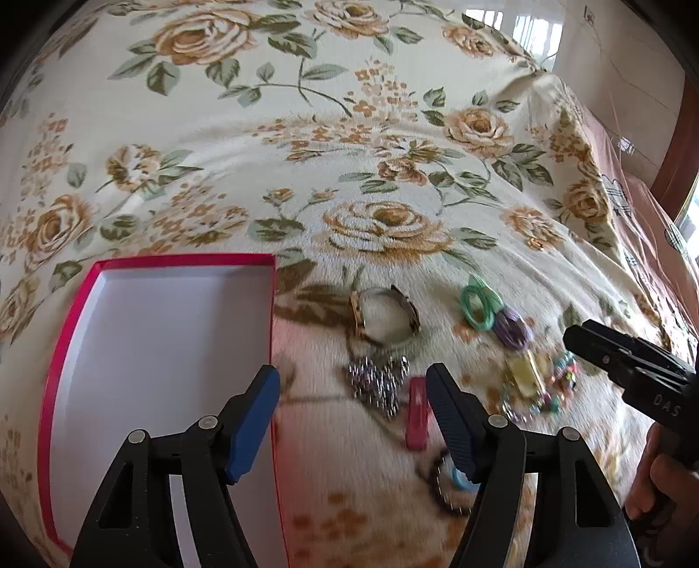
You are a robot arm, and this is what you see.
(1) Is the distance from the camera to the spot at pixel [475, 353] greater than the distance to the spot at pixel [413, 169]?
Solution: Nope.
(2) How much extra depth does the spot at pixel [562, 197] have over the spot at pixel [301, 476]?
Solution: 13.3 inches.
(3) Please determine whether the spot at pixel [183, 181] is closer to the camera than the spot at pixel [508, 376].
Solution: Nope.
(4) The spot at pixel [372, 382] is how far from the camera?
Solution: 8.3 inches.
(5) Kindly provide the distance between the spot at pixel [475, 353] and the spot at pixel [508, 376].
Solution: 1.6 inches.
